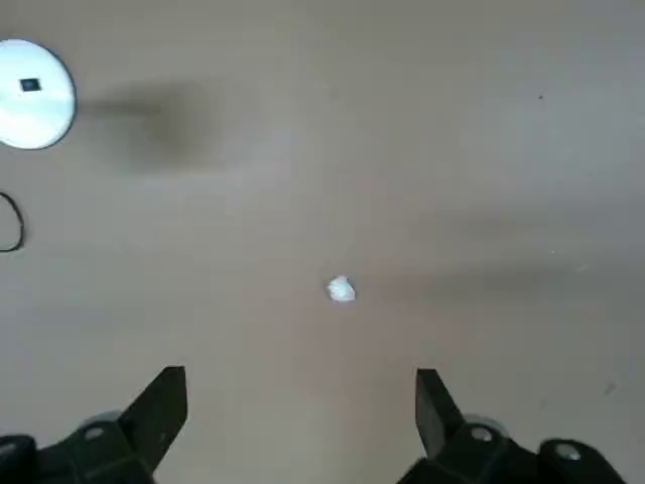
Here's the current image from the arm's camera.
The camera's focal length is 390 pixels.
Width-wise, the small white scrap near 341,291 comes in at 4 centimeters.
